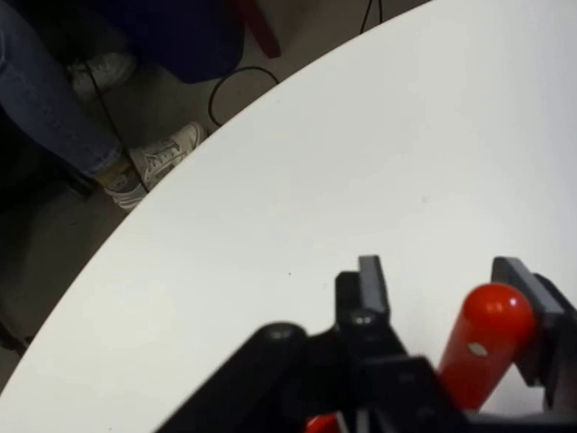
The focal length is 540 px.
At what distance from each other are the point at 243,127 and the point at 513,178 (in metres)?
0.18

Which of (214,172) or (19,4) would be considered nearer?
(214,172)

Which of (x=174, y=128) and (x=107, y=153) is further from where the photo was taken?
(x=174, y=128)

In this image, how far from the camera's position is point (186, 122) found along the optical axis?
142.8 cm

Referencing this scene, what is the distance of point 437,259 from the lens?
0.29m

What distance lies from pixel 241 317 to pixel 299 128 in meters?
0.13

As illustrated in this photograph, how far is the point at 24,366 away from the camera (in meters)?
0.38

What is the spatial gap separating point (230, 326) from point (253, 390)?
23.4cm

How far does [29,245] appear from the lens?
1458 millimetres

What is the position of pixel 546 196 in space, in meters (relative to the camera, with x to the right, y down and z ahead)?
(0.139, -0.011, 0.282)

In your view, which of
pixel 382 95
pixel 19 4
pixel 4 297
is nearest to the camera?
pixel 382 95

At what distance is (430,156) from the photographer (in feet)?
1.03

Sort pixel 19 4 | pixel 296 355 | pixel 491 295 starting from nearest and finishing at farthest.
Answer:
pixel 296 355 < pixel 491 295 < pixel 19 4

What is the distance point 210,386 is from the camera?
102mm

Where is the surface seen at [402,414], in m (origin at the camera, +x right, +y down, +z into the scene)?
(0.019, 0.033, 0.087)

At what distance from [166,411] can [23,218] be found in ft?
4.37

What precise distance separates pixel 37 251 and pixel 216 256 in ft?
4.08

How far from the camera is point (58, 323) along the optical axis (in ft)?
1.25

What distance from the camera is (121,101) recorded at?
5.071 ft

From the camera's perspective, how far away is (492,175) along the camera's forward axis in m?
0.30

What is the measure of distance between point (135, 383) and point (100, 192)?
45.74 inches

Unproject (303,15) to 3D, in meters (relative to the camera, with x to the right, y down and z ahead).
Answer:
(0.040, -0.516, 1.400)

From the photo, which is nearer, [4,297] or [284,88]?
[284,88]
